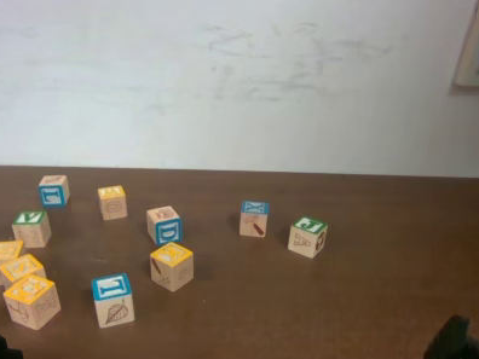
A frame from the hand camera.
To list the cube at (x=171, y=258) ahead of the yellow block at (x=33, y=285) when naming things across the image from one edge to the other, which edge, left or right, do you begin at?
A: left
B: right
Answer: B
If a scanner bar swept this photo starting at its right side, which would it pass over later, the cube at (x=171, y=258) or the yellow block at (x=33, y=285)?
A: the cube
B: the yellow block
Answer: B
